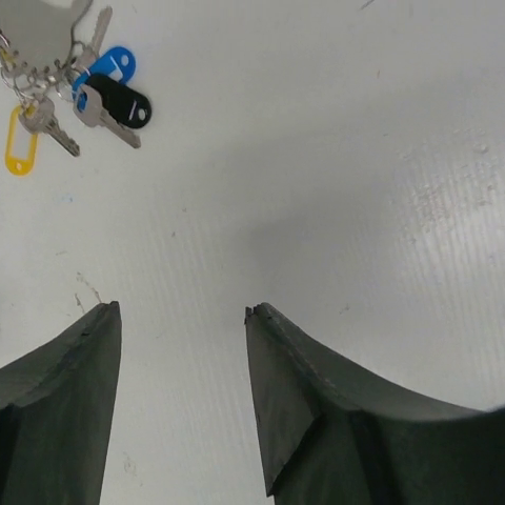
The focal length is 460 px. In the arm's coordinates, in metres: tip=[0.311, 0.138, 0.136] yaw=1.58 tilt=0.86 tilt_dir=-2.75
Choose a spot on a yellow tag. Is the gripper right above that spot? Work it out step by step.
Yellow tag: at (20, 165)
Going straight down, the gripper lands at: (269, 267)
Gap right in the image ≈ -0.178 m
Gap up in the image ≈ 0.065 m
Image right, in the arm's axes = (cos(yaw), sin(yaw)) = (cos(1.58), sin(1.58)) = (-0.009, 1.000)
Image up, in the arm's axes = (-sin(yaw), cos(yaw)) = (-1.000, -0.009)
Move = gap right · image right + gap up · image up = -0.178 · (-0.009, 1.000) + 0.065 · (-1.000, -0.009) = (-0.063, -0.179) m
New position = tip + move = (0.311, 0.138) + (-0.063, -0.179) = (0.248, -0.041) m
Length of the move = √((-0.063)² + (-0.179)²) = 0.190 m
Lined up (within 0.02 m)? 0.190 ≥ 0.02, so no
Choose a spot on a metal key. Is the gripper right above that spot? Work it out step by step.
Metal key: at (95, 116)
Going straight down, the gripper lands at: (269, 267)
Gap right in the image ≈ -0.113 m
Gap up in the image ≈ 0.093 m
Image right, in the arm's axes = (cos(yaw), sin(yaw)) = (cos(1.58), sin(1.58)) = (-0.009, 1.000)
Image up, in the arm's axes = (-sin(yaw), cos(yaw)) = (-1.000, -0.009)
Move = gap right · image right + gap up · image up = -0.113 · (-0.009, 1.000) + 0.093 · (-1.000, -0.009) = (-0.092, -0.114) m
New position = tip + move = (0.311, 0.138) + (-0.092, -0.114) = (0.219, 0.024) m
Length of the move = √((-0.092)² + (-0.114)²) = 0.146 m
Lined up (within 0.02 m)? 0.146 ≥ 0.02, so no
